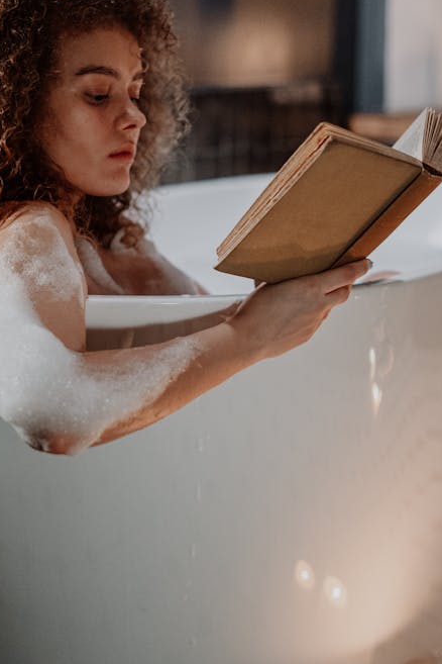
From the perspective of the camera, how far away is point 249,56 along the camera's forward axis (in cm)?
346

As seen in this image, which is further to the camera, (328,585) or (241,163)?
(241,163)

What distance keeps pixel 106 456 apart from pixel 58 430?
13.8 inches

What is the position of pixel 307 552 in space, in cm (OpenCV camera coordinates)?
(11, 28, 173)

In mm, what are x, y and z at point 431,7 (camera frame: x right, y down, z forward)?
(617, -951, 3986)

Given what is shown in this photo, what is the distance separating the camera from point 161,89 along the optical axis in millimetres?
1914

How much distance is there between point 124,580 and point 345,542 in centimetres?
29

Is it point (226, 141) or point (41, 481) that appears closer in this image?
point (41, 481)

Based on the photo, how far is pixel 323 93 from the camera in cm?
373

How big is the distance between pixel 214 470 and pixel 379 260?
4.90ft

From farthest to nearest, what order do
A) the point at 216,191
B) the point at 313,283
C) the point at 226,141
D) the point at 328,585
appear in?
the point at 226,141
the point at 216,191
the point at 328,585
the point at 313,283

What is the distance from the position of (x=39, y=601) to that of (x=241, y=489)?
0.30 m

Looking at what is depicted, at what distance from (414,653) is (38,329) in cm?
91

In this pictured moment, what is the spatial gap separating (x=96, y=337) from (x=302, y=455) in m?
0.32

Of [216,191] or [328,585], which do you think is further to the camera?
[216,191]

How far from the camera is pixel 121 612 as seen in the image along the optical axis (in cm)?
171

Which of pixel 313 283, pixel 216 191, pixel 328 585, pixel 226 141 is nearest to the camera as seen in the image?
pixel 313 283

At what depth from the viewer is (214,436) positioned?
1.63 m

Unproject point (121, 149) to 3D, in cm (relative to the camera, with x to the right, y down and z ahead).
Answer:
(-12, -21, 159)

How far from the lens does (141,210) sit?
203cm

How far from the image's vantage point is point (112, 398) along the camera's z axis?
1.31 m

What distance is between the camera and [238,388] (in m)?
1.62

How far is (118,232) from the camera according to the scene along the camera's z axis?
1927mm
